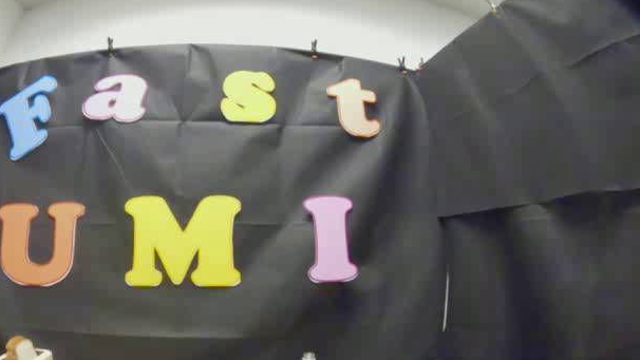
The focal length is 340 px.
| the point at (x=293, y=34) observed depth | 50.6 in |
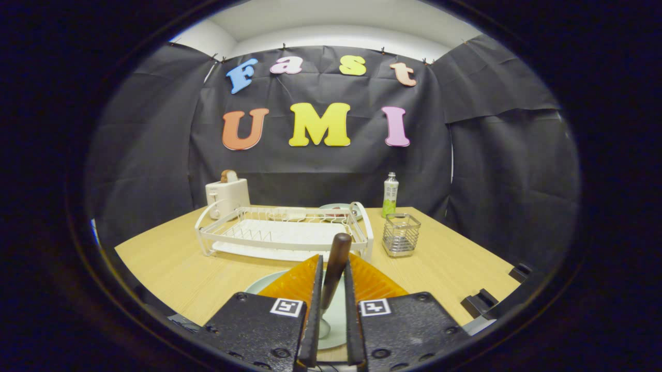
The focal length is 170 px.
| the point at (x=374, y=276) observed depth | 3.9 in |
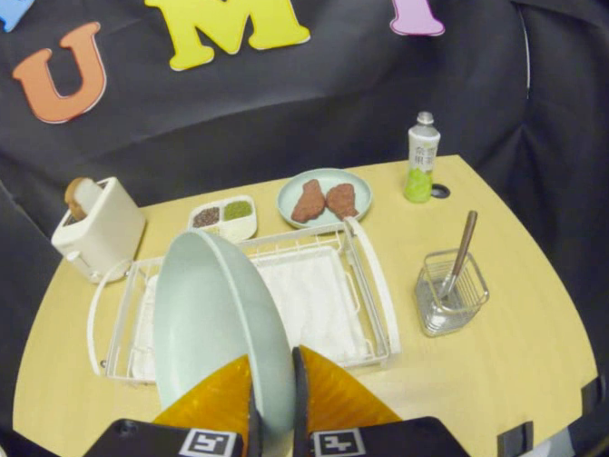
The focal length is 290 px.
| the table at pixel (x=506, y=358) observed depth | 12.7 in |
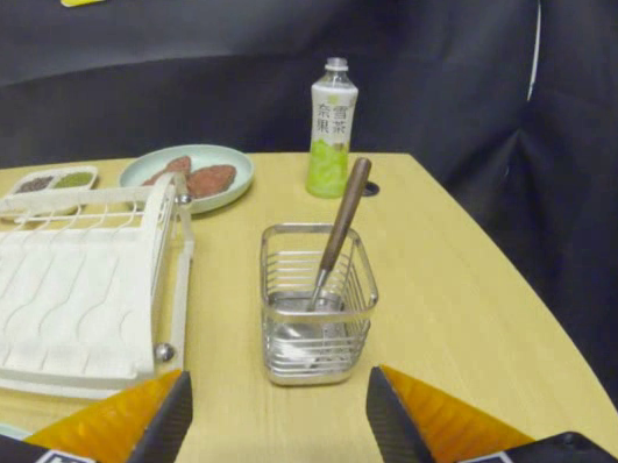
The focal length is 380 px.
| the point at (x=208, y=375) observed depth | 10.7 in |
